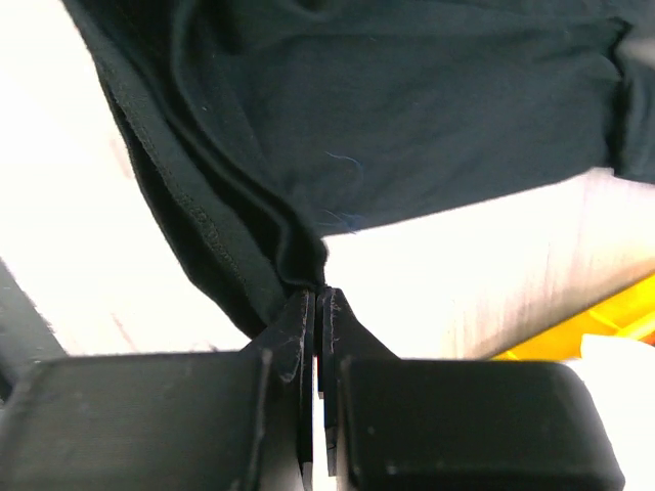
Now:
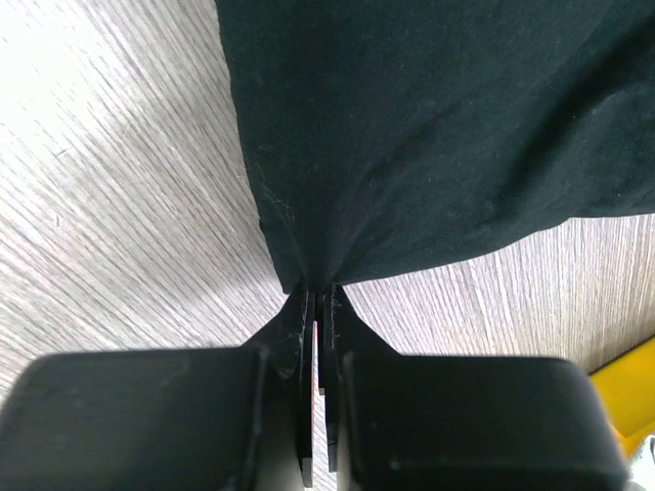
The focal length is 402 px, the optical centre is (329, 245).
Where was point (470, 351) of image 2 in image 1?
[446, 285]
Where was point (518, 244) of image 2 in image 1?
[485, 207]
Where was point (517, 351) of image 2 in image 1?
[473, 299]
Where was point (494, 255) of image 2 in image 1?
[471, 210]
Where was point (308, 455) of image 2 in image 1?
on the gripper
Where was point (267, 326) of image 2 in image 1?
on the gripper
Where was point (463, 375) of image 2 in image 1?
on the gripper
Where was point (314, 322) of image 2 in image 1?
on the gripper
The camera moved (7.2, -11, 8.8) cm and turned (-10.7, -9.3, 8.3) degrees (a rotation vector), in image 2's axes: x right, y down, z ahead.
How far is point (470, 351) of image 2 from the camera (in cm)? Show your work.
In image 1: (446, 285)
Lens distortion: small
With the camera's turn undone = (446, 285) rotated by (10.7, 9.3, -8.3) degrees = (521, 186)
Shift in y = 186 − 351 = -165 px
Pixels from centre = 186 − 245 = -59 px
Depth = (focal length × move down − pixels from centre × move ahead) ÷ shift = (402 × (-11) − (-59) × 8.8) ÷ (-165) = (-4422 − (-519.2)) ÷ (-165) = -3902.8 ÷ (-165) = 23.7 cm
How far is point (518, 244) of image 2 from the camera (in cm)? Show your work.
In image 1: (485, 207)
Lens distortion: small
With the camera's turn undone = (485, 207) rotated by (10.7, 9.3, -8.3) degrees = (561, 92)
Shift in y = 92 − 244 = -152 px
Pixels from centre = 92 − 245 = -153 px
Depth = (focal length × move down − pixels from centre × move ahead) ÷ shift = (402 × (-11) − (-153) × 8.8) ÷ (-152) = (-4422 − (-1346.4)) ÷ (-152) = -3075.6 ÷ (-152) = 20.2 cm
